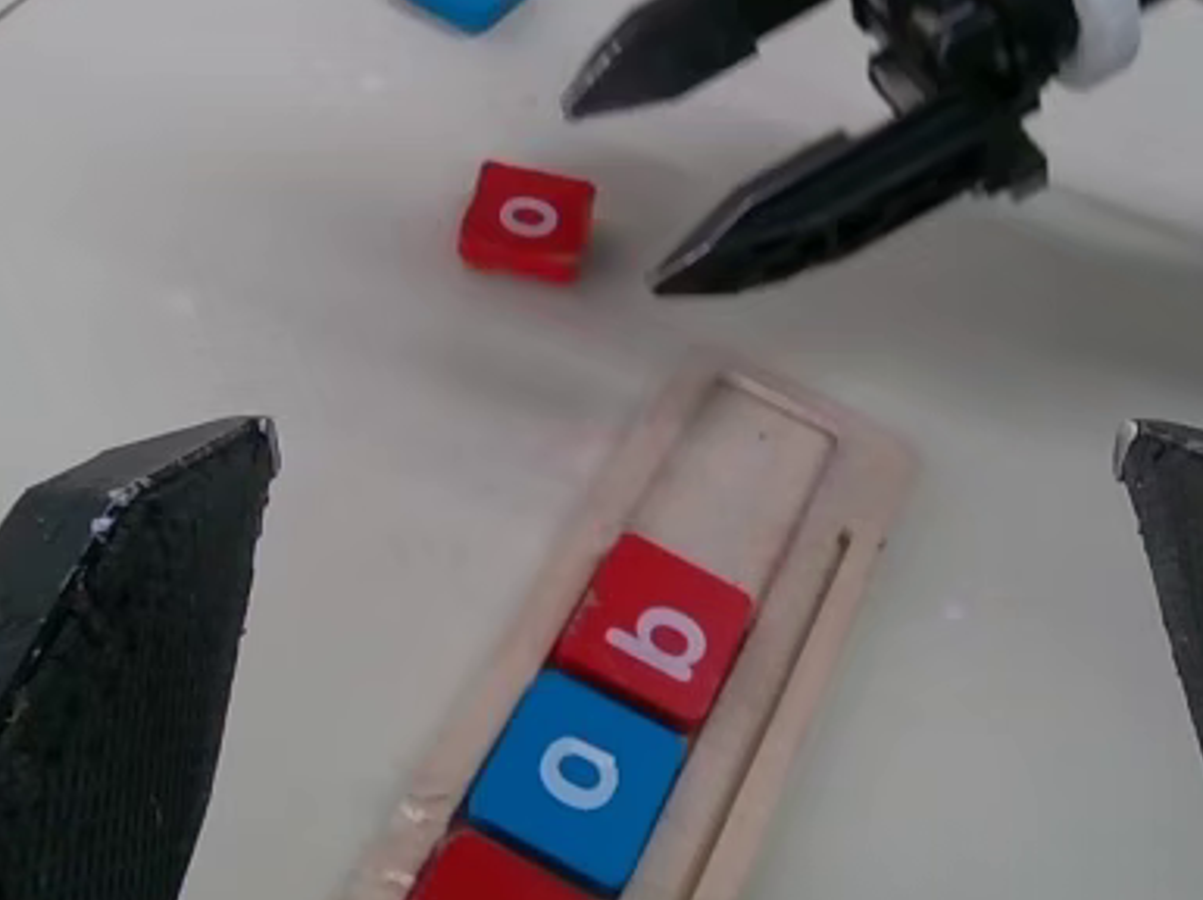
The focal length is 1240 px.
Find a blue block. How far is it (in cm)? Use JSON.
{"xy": [576, 782], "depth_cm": 22.2}
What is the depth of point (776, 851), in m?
0.229
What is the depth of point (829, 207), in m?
0.257
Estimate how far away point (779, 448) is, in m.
0.282
